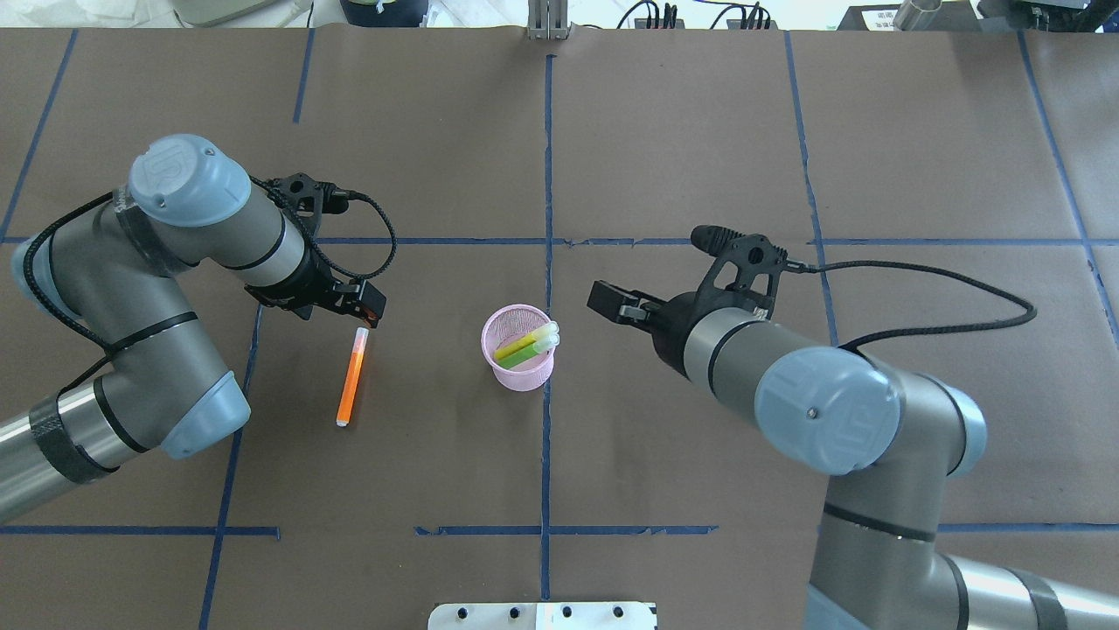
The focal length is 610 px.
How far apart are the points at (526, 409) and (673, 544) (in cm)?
24.9
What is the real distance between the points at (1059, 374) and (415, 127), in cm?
99.7
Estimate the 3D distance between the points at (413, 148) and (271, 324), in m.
0.337
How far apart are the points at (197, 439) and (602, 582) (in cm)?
47.4
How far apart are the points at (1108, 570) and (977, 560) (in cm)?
16.3
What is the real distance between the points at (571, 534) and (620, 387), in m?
0.197
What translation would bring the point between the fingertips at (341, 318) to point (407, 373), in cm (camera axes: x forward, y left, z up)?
4.4, -7.4, -7.5
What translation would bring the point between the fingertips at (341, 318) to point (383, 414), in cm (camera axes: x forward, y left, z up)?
2.4, -4.7, -12.7
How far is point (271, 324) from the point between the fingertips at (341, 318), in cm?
14.0
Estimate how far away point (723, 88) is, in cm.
100.2
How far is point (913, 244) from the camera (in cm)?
90.0
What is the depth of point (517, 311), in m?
0.783
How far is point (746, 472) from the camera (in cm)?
78.4
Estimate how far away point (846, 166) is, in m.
0.947
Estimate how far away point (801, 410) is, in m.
0.366
